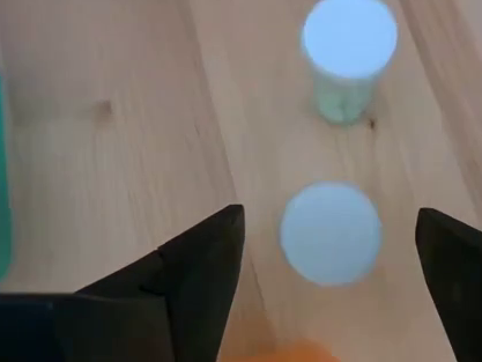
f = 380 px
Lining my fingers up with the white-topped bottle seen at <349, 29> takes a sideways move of four millimetres to the right.
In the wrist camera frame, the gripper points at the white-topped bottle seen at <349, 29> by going up.
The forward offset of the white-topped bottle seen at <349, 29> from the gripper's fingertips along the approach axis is sixteen millimetres.
